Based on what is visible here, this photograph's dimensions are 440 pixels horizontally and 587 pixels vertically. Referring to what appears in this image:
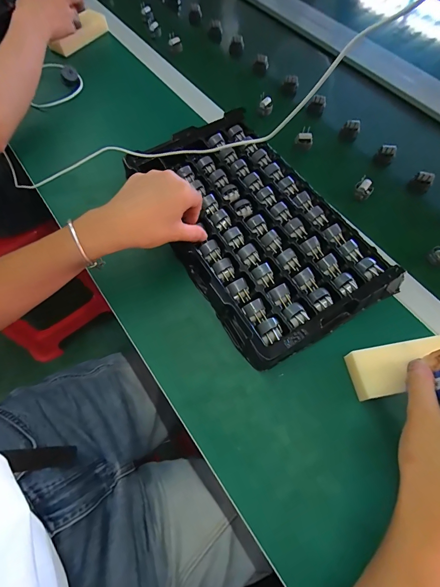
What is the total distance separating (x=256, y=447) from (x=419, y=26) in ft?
6.269

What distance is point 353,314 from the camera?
37.5 centimetres

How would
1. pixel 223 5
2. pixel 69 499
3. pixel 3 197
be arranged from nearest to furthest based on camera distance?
pixel 69 499 → pixel 3 197 → pixel 223 5

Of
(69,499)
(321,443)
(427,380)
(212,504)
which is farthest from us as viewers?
(212,504)

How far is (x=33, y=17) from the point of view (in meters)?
0.503

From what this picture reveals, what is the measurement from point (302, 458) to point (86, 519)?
265mm

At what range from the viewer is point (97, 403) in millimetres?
474

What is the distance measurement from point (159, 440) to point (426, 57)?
77.23 inches

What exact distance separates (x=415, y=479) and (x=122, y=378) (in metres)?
0.410

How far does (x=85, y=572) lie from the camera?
34.2 cm

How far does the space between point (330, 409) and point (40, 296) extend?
351 millimetres

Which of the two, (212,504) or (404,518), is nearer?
(404,518)

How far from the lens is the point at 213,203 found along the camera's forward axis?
0.425m

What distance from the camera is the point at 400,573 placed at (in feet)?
0.736

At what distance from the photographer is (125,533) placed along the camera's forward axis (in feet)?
1.237

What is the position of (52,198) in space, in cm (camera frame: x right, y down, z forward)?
(-25.7, -14.5, 47.4)

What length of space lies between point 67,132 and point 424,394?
0.662m

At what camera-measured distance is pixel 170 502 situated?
0.415 meters

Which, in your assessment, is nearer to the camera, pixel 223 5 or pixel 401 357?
pixel 401 357

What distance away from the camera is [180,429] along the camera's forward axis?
1.887 feet

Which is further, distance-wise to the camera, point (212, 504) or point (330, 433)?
point (212, 504)

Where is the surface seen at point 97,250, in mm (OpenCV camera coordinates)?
(-127, -45, 321)

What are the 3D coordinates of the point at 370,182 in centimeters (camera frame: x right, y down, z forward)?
(22.5, -16.6, 46.3)
